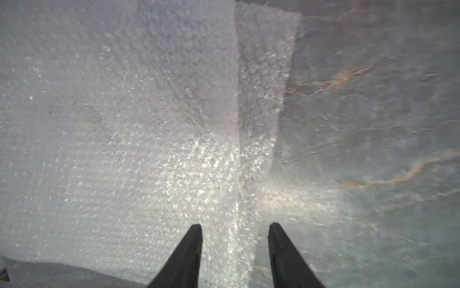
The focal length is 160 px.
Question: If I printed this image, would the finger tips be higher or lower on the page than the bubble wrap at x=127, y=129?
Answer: Lower.

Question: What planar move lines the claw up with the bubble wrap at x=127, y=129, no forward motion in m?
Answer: 0.11 to the left; 0.02 up

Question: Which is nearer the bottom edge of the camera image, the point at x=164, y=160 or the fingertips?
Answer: The fingertips.

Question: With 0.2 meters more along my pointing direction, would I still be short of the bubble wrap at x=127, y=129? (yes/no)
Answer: No.

